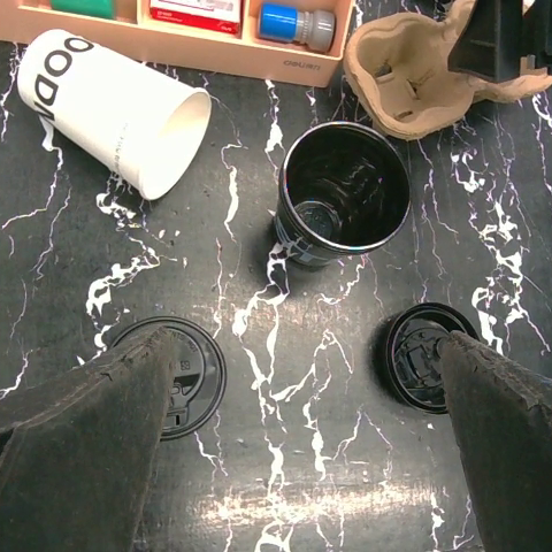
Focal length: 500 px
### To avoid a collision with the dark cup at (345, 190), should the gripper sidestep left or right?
left

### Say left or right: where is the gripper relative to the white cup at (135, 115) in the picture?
right

